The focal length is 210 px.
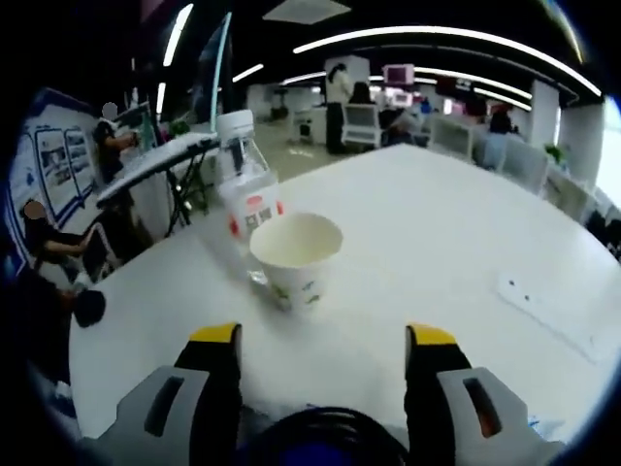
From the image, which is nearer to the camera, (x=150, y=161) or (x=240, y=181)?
(x=240, y=181)

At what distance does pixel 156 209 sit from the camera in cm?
121.9

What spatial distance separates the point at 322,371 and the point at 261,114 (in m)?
5.61

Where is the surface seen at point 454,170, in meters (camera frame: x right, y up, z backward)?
(0.418, 0.208, -0.519)

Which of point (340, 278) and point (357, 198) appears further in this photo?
point (357, 198)

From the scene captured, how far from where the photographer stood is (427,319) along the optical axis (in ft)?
0.57

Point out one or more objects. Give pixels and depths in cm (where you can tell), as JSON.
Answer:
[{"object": "flat white strip", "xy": [552, 311]}, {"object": "clear water bottle", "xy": [246, 204]}, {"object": "paper cup", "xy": [293, 256], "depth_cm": 16.3}, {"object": "white table", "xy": [456, 214], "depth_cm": 32.2}]

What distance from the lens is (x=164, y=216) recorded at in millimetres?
1282

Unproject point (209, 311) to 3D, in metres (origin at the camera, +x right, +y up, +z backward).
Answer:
(-0.124, -0.082, -0.194)

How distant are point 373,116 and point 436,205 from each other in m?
2.19

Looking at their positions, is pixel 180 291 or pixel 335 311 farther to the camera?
pixel 180 291

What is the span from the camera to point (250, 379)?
0.453 feet

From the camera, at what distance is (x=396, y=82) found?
7.504 feet

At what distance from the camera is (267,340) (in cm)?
17.0

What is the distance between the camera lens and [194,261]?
259 mm

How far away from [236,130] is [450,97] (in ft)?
10.62

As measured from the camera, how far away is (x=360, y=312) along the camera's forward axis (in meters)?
0.19

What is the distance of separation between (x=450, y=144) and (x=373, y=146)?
40.91 inches
